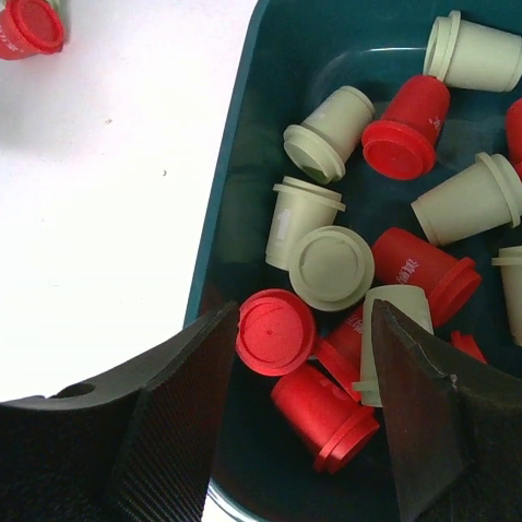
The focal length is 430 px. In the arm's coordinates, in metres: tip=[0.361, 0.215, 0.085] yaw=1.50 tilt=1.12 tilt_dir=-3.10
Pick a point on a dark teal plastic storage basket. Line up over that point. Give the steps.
Dark teal plastic storage basket: at (309, 46)
Where the gripper would land: (309, 323)
Error right in the image ~ -0.001 m
Error up in the image ~ 0.141 m
Image right, in the arm's axes = (cos(yaw), sin(yaw)) = (cos(1.50), sin(1.50)) = (0.071, 0.997)
Image up, in the arm's axes = (-sin(yaw), cos(yaw)) = (-0.997, 0.071)
Move = error right * image right + error up * image up = -0.001 * (0.071, 0.997) + 0.141 * (-0.997, 0.071) = (-0.141, 0.009) m
Goal = tip + move = (0.361, 0.215) + (-0.141, 0.009) = (0.220, 0.224) m
Distance to move = sqrt((-0.141)**2 + 0.009**2) = 0.141 m
Lined up before the move (within 0.02 m)? 0.141 >= 0.02, so no
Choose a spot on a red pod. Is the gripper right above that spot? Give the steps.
Red pod: at (400, 142)
Where the gripper would land: (309, 323)
Error right in the image ~ 0.041 m
Error up in the image ~ 0.080 m
Image right, in the arm's axes = (cos(yaw), sin(yaw)) = (cos(1.50), sin(1.50)) = (0.071, 0.997)
Image up, in the arm's axes = (-sin(yaw), cos(yaw)) = (-0.997, 0.071)
Move = error right * image right + error up * image up = 0.041 * (0.071, 0.997) + 0.080 * (-0.997, 0.071) = (-0.077, 0.047) m
Goal = tip + move = (0.361, 0.215) + (-0.077, 0.047) = (0.284, 0.262) m
Distance to move = sqrt((-0.077)**2 + 0.047**2) = 0.090 m
Lined up (within 0.02 m)? 0.090 >= 0.02, so no
